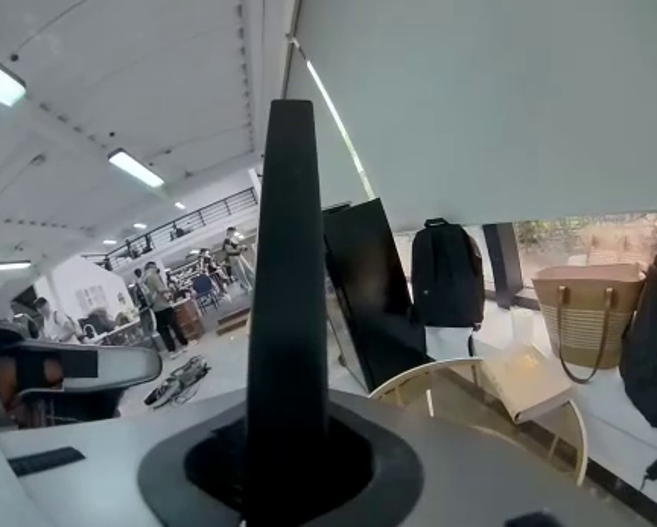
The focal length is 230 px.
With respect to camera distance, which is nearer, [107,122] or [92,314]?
[107,122]

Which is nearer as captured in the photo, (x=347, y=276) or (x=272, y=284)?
(x=272, y=284)

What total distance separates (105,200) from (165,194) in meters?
1.094

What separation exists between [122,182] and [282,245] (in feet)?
13.609

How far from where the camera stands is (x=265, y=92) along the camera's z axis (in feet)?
7.555

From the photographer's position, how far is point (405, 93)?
972 millimetres

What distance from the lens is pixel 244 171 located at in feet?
13.882

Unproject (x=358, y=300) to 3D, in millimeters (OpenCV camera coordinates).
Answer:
(153, 188, 1170)

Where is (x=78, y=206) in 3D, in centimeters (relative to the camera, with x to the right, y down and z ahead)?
(-380.6, -94.3, 225.8)

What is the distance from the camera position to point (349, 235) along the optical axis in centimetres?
114.1

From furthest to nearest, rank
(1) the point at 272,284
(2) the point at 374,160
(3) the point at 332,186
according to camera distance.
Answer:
(3) the point at 332,186 > (2) the point at 374,160 > (1) the point at 272,284

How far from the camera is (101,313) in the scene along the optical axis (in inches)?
139.39

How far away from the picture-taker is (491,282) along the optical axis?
1.035m

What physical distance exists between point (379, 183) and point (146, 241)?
16.645ft

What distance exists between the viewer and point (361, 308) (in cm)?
117.7

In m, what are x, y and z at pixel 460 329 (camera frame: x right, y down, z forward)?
(0.596, 0.289, 0.972)

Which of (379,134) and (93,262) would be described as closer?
(379,134)

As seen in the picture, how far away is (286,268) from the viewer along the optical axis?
0.274 feet

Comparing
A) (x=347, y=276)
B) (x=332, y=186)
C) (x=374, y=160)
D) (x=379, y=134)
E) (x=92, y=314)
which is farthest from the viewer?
(x=92, y=314)

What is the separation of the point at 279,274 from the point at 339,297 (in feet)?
3.578

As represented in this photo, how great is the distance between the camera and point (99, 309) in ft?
11.599

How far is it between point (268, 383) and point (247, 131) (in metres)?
4.113

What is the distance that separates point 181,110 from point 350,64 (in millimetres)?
2136
